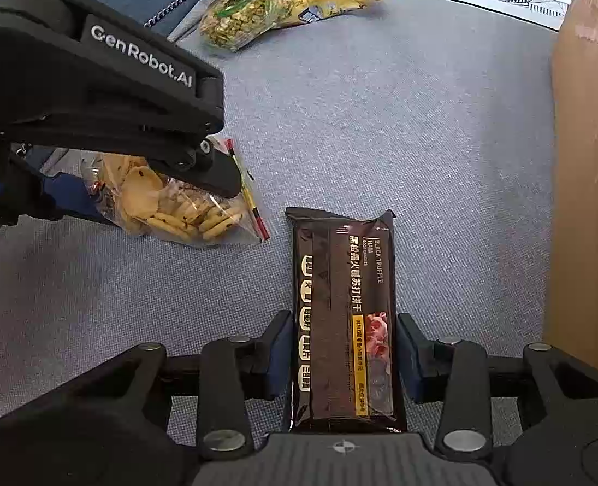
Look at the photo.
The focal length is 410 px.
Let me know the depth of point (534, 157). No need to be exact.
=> around 208 mm
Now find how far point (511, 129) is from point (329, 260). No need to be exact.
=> around 163 mm
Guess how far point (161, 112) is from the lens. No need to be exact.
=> around 103 mm
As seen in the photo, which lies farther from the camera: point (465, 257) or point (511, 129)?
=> point (511, 129)
